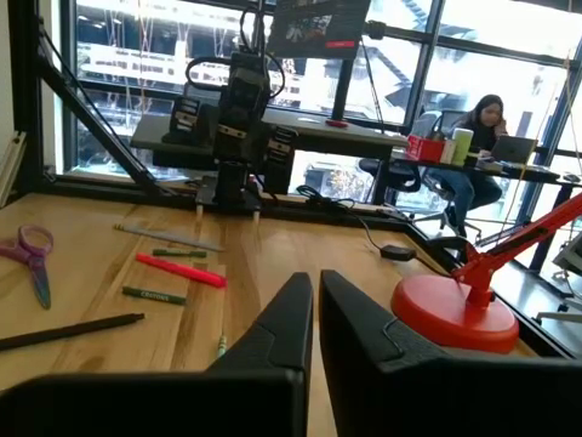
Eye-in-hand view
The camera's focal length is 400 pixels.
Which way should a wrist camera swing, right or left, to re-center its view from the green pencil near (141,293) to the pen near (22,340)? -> Left
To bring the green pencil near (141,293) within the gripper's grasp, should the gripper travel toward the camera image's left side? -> Yes
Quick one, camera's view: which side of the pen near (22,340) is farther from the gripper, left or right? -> Left
